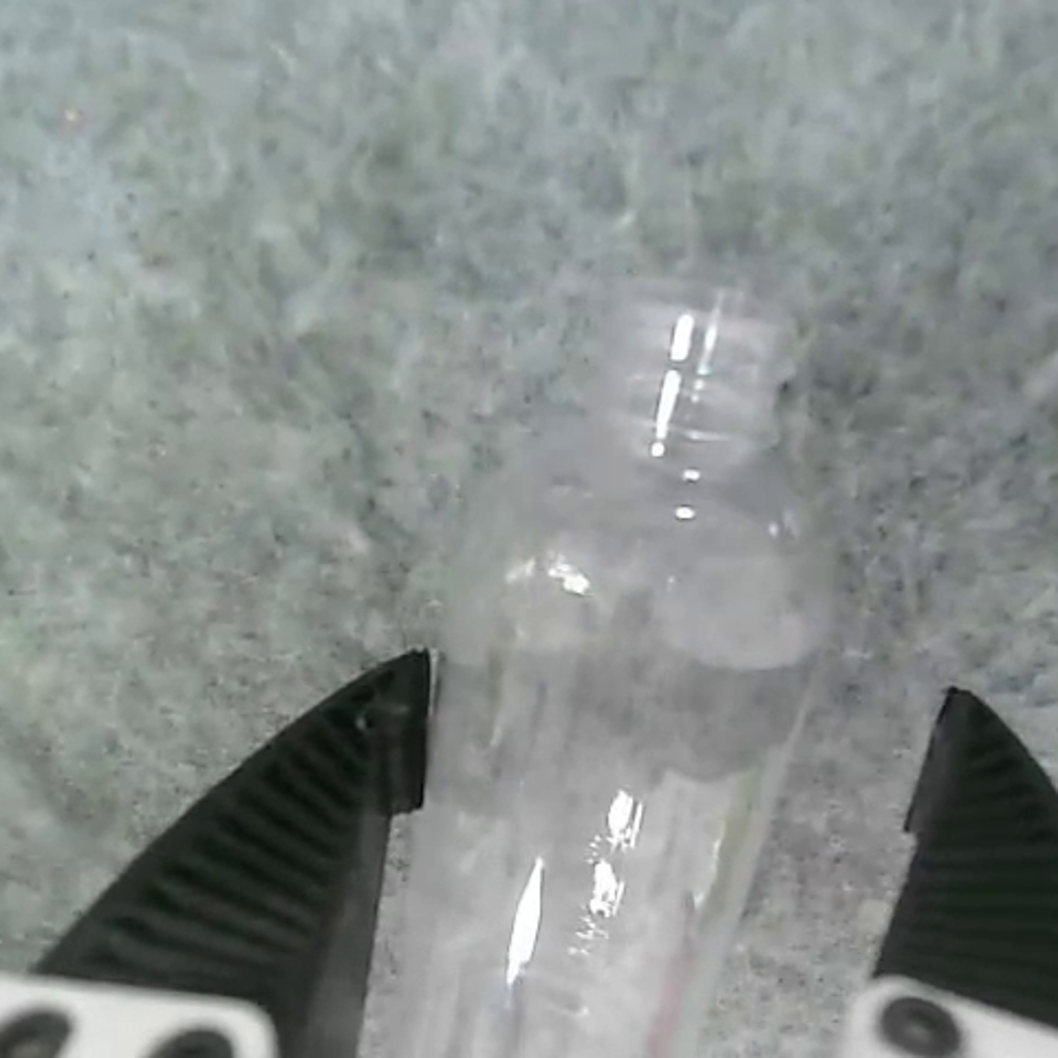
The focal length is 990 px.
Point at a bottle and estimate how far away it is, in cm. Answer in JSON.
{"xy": [638, 607], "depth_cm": 12.6}
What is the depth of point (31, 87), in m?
0.113
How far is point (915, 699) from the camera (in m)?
0.143
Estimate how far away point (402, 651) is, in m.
0.139
